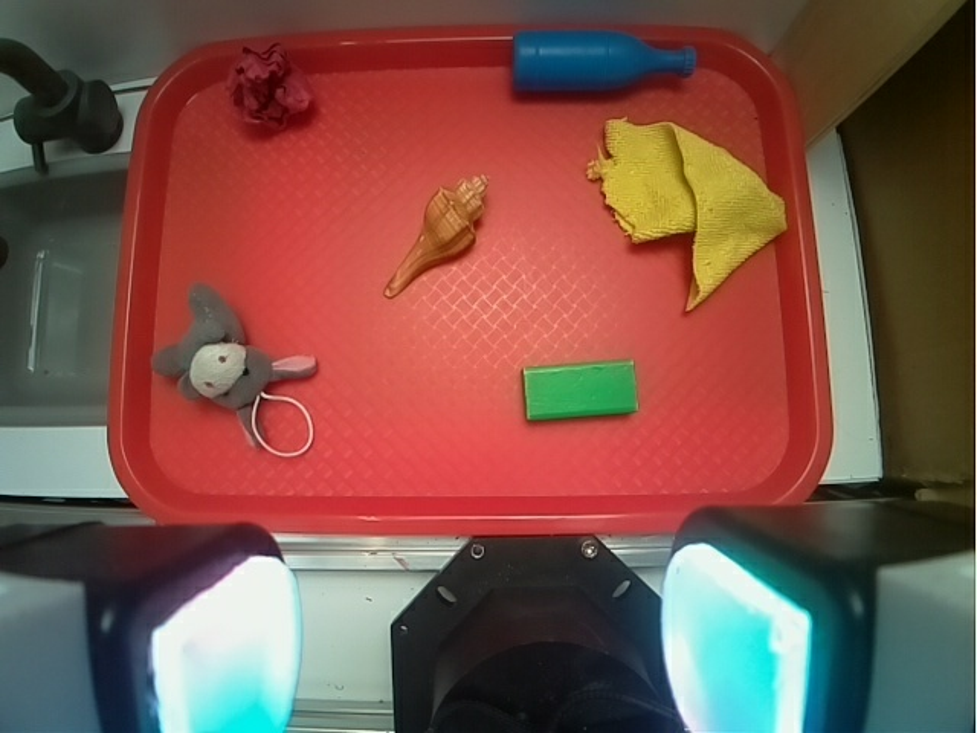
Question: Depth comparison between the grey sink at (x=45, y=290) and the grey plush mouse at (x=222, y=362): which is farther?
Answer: grey sink

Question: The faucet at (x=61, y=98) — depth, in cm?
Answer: 28.7

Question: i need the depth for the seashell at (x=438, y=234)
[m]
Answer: 0.279

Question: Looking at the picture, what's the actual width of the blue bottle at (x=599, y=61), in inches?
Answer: 1.3

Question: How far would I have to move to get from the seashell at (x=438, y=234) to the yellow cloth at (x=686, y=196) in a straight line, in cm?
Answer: 14.0

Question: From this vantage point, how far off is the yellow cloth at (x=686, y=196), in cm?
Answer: 27.6

